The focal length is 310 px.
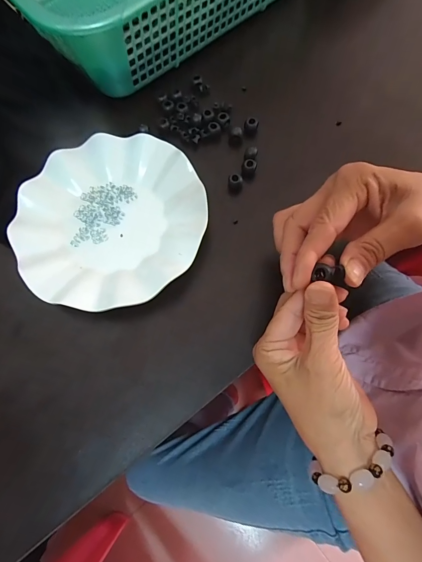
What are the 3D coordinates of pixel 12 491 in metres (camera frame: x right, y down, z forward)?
(-0.160, 0.170, 0.241)

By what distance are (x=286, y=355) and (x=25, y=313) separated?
242 mm

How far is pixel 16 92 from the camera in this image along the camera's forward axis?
12.52 inches

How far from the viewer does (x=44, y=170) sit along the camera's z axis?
1.060ft

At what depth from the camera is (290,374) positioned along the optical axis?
21.1 cm

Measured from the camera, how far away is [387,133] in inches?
13.70

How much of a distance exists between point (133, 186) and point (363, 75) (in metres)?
0.300

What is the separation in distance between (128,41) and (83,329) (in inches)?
11.09

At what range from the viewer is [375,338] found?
35.8 cm

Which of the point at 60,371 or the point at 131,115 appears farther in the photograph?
the point at 131,115

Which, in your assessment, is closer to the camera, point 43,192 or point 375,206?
point 375,206

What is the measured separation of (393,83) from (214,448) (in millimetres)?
543

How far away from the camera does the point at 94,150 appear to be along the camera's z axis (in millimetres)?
329

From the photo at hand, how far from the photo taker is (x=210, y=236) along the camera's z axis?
316mm

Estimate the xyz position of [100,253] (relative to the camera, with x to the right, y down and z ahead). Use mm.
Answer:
(-110, -26, 308)

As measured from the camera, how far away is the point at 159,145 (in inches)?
12.81

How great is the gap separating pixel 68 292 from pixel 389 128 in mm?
376

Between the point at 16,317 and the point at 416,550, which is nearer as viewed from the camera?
the point at 416,550

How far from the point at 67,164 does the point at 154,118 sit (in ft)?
0.362

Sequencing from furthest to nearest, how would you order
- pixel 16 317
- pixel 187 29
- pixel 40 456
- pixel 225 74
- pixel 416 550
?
1. pixel 225 74
2. pixel 187 29
3. pixel 16 317
4. pixel 40 456
5. pixel 416 550

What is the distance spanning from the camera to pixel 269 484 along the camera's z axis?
15.88 inches

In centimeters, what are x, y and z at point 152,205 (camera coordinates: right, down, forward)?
(-6.0, -7.6, 32.1)

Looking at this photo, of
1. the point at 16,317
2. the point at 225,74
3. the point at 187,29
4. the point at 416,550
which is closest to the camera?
the point at 416,550
